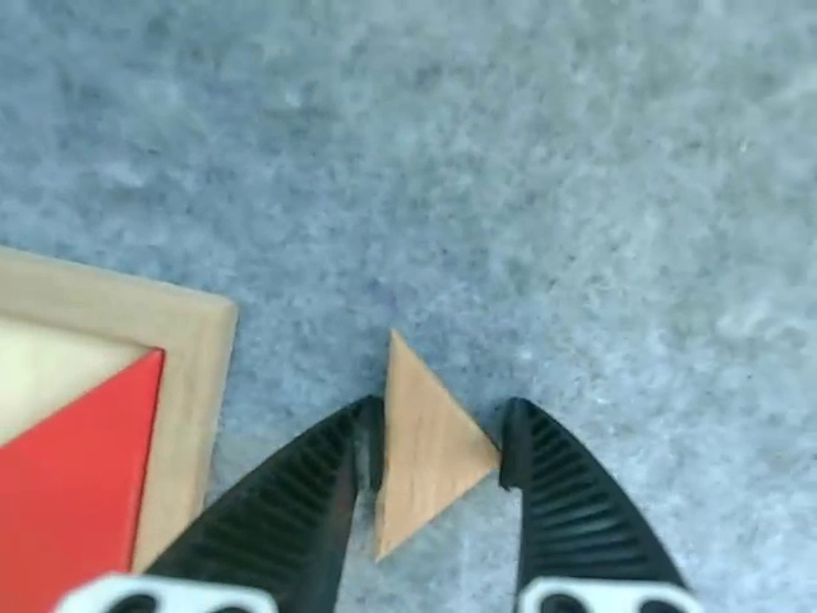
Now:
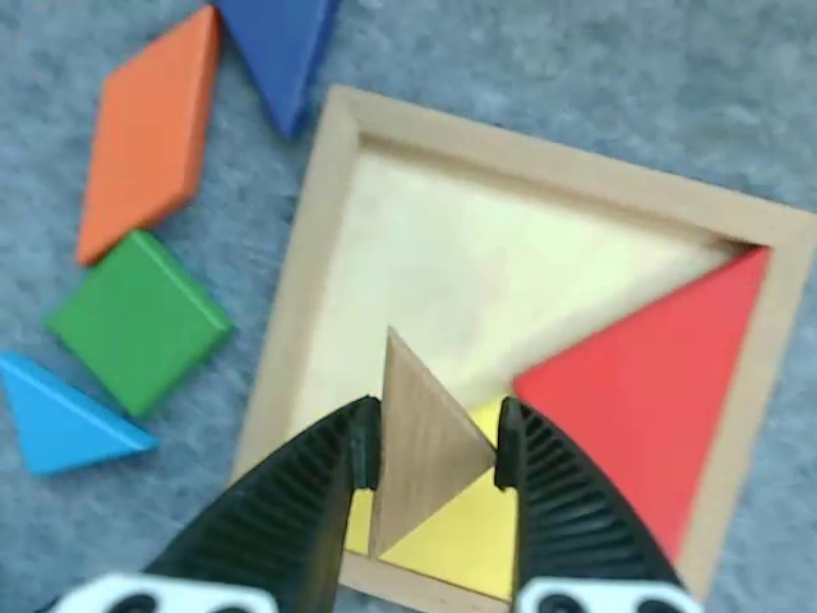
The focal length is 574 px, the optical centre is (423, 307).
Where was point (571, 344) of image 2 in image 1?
out of view
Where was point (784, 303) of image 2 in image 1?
[190, 411]
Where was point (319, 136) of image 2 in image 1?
out of view
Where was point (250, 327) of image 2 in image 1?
out of view
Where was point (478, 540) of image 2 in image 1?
out of view
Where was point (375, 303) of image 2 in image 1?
out of view
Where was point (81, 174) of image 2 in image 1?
out of view
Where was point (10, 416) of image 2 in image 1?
out of view
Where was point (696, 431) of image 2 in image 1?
[107, 559]
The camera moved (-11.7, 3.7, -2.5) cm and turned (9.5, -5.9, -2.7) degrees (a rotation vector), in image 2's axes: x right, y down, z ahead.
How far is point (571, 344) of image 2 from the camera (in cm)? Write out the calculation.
Match in image 1: out of view, so can't triangulate
Estimated depth: about 14.5 cm
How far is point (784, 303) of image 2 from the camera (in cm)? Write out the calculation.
Match in image 1: (190, 411)
Lens distortion: small
Corrected for the turn = (190, 411) rotated by (-9.5, 5.9, 2.7) degrees = (241, 497)
Parallax in x = 241 - 784 = -543 px
Pixels from centre = 241 - 423 = -182 px
Depth = (focal length * move right - pixels from centre * move ahead) / parallax = (574 * (-11.7) - (-182) * (-2.5)) / (-543) = (-6715.8 - 455) / (-543) = -7170.8 / (-543) = 13.2 cm
